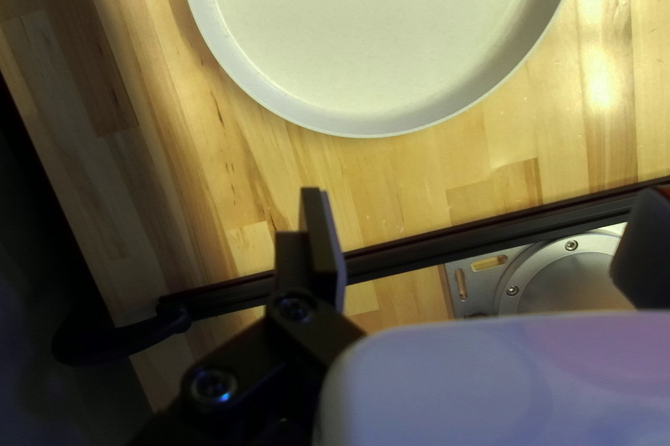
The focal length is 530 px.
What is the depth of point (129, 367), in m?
0.489
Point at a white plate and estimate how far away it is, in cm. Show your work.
Location: (369, 26)
Edges: (201, 33), (542, 33)
Size in pixels = 542 − 201 = 341 px
Physical size ≈ 22.5 cm
Depth = focal length × physical size / size in pixels = 530 × 22.5 / 341 = 35.0 cm
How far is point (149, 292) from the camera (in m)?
0.446
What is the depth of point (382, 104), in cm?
37.9
